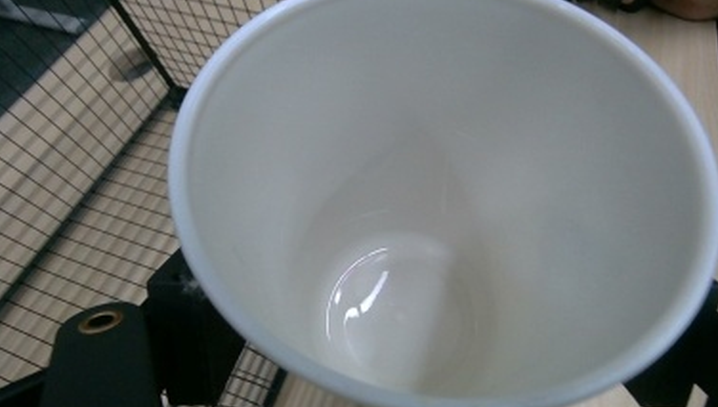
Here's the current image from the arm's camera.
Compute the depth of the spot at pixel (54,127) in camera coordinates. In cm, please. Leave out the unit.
38.1
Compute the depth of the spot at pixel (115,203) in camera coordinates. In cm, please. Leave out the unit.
32.9
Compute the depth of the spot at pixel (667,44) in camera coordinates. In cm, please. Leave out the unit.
34.5
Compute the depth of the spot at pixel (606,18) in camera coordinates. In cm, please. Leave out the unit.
36.8
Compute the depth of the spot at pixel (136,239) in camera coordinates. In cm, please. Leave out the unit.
30.9
